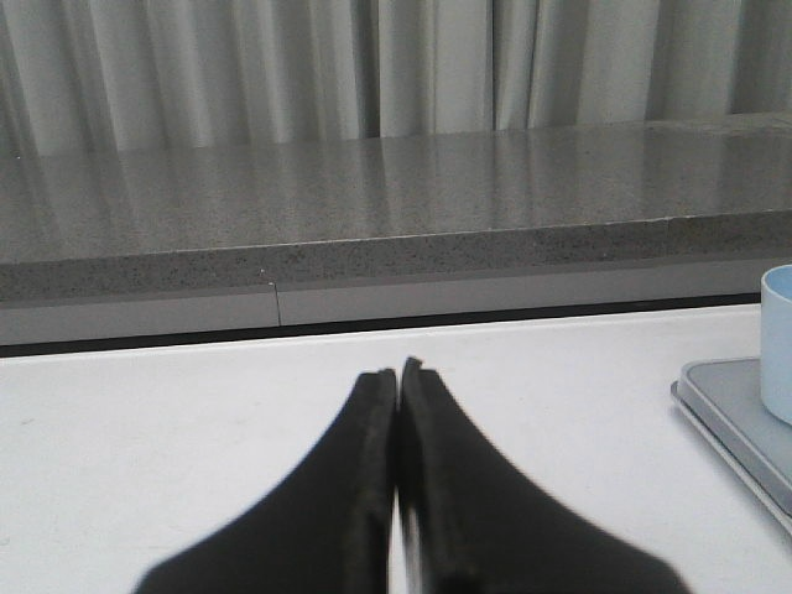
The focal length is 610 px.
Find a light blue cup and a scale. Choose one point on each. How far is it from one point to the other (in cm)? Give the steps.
Light blue cup: at (774, 399), depth ≈ 36.9 cm
Scale: at (715, 392), depth ≈ 40.2 cm
Difference across the image ≈ 1.8 cm
Depth difference = 40.2 − 36.9 = 3.3 cm
Distance = √(difference across the image² + depth difference²) = √(1.8² + 3.3²) = 3.8 cm
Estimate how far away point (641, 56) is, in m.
1.127
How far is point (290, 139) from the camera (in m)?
1.148
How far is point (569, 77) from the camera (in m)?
1.162
